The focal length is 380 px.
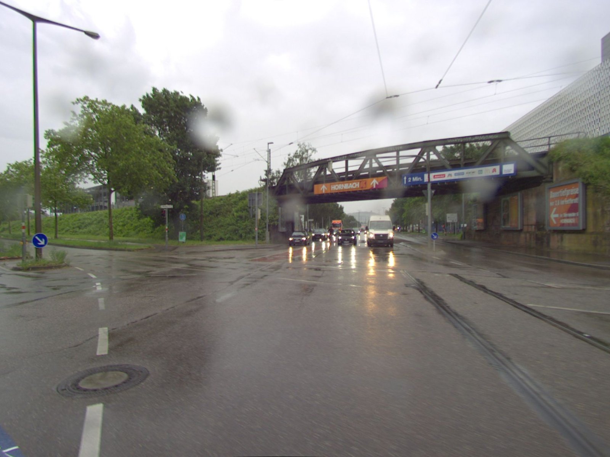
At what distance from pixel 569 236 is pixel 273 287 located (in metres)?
21.4

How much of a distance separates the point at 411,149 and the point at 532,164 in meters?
9.52

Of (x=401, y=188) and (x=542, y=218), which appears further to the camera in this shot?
(x=401, y=188)

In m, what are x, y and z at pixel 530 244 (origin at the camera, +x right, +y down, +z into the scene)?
(16.41, 1.13, 28.88)

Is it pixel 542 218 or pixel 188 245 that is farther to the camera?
pixel 188 245

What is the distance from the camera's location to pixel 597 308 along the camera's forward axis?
742 cm

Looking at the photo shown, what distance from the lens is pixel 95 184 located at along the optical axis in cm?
3560

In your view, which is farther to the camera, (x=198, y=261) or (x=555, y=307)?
(x=198, y=261)

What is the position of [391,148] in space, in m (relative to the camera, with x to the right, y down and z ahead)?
(7.93, -7.19, 35.83)

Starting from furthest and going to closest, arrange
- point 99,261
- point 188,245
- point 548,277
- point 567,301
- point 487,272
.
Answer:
point 188,245 → point 99,261 → point 487,272 → point 548,277 → point 567,301

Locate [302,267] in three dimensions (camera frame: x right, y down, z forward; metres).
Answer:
(-0.13, 1.60, 16.04)

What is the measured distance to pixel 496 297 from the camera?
8.37m

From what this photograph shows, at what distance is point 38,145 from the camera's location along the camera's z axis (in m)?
14.9

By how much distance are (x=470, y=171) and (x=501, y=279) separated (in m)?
21.2

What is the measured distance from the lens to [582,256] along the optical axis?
22313 mm

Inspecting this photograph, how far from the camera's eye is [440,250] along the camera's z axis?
22617 mm

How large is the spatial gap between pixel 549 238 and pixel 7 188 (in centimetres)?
6480

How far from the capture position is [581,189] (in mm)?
21906

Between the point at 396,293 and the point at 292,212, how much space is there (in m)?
49.1

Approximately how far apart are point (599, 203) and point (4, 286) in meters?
26.4

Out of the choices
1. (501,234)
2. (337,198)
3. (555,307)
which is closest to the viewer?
(555,307)

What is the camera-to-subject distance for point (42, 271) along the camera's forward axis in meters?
14.2

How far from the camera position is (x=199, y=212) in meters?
44.4
